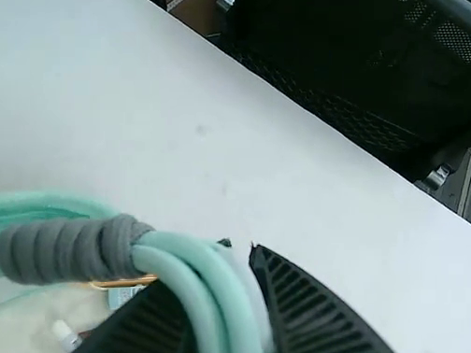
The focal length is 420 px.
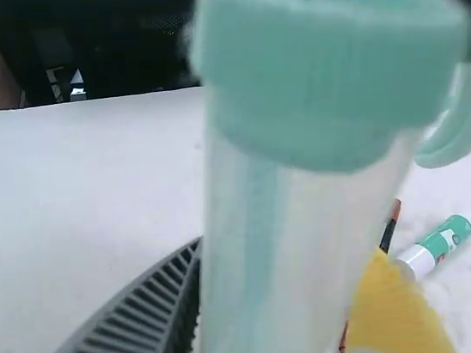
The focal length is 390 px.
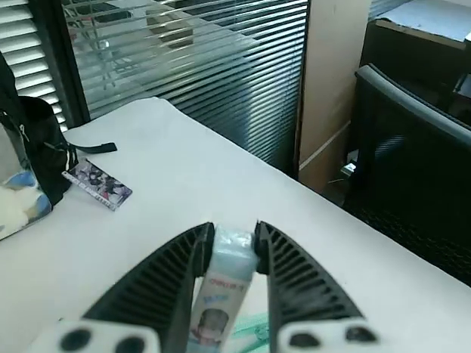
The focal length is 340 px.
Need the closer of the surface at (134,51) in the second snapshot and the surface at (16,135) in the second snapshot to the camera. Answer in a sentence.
Between the surface at (134,51) in the second snapshot and the surface at (16,135) in the second snapshot, the one more in the foreground is the surface at (16,135) in the second snapshot.

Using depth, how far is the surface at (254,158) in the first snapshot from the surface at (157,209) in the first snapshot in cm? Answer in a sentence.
Between the surface at (254,158) in the first snapshot and the surface at (157,209) in the first snapshot, the distance is 12.3 cm.

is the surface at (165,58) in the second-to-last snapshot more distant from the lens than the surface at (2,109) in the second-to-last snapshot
No

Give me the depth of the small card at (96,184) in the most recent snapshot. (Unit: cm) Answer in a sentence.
The distance from the camera to the small card at (96,184) in the most recent snapshot comes out to 55.7 cm.

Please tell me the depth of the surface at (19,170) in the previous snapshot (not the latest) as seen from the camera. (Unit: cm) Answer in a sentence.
Seen from the camera, the surface at (19,170) in the previous snapshot (not the latest) lies at a depth of 36.2 cm.

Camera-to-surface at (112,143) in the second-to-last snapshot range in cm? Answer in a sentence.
Measured from the camera, the surface at (112,143) in the second-to-last snapshot is 39.2 cm away.

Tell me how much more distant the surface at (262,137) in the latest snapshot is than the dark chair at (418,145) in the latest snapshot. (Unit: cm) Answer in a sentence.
Relative to the camera, the surface at (262,137) in the latest snapshot is deeper than the dark chair at (418,145) in the latest snapshot by 72.4 cm.

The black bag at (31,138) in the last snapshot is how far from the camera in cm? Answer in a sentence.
The black bag at (31,138) in the last snapshot is at a depth of 48.0 cm.

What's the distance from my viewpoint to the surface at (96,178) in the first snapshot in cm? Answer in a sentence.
Along the camera's viewing axis, the surface at (96,178) in the first snapshot is 39.5 cm out.

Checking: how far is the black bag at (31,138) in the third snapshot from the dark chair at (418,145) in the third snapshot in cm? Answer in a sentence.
The segment joining the black bag at (31,138) in the third snapshot and the dark chair at (418,145) in the third snapshot has a length of 57.2 cm.

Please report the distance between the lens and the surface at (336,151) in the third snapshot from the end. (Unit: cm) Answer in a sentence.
The picture puts the surface at (336,151) in the third snapshot from the end at a depth of 49.8 cm.

